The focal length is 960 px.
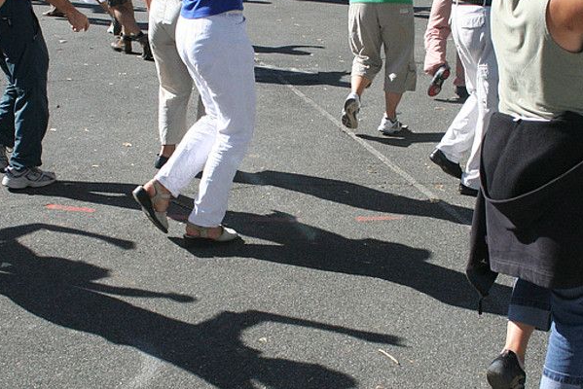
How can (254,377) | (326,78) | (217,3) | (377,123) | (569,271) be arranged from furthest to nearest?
(326,78) → (377,123) → (217,3) → (254,377) → (569,271)

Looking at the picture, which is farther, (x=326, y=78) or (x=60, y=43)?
(x=60, y=43)

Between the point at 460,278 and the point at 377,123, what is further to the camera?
the point at 377,123

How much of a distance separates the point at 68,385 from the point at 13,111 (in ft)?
9.82

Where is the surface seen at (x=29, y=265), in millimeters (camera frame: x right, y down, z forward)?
(-1372, 375, 5098)

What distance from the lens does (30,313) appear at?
14.9 ft

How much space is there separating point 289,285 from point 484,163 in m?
1.77

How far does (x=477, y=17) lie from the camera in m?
6.08

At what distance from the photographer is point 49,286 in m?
4.84

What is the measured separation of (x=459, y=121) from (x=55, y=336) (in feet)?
11.0

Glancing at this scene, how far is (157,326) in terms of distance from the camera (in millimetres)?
4425

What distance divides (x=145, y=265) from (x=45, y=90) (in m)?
1.74

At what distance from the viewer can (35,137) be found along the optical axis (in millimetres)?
6260

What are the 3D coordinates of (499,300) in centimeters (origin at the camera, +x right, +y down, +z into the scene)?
(103, 52, 477)

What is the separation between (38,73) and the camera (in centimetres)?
617

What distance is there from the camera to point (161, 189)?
536cm

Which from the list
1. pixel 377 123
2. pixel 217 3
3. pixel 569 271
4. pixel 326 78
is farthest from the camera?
pixel 326 78

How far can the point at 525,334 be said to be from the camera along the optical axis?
344 cm

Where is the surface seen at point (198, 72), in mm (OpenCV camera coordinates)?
(-490, -642, 5075)

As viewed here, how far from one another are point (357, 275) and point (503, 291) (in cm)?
75

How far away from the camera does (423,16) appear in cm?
1524

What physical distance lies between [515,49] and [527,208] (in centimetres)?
53

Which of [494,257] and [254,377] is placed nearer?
[494,257]
